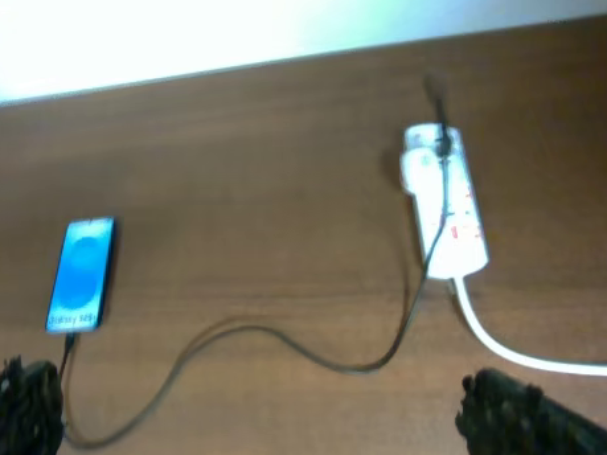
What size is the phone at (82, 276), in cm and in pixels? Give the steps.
Real span ≈ 15.6 cm
Endpoints: (71, 331), (94, 218)
Apparent span = √((94 - 71)² + (331 - 218)²) = 115 px
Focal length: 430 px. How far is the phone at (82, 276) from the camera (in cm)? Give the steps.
Depth = focal length · real span / apparent span = 430 · 15.6 / 115 = 58.3 cm
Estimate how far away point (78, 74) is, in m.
0.747
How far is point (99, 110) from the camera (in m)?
0.711
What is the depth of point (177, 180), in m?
0.617
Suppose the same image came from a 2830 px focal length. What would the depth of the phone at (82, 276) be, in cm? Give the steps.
Depth = focal length · real span / apparent span = 2830 · 15.6 / 115 = 383.9 cm
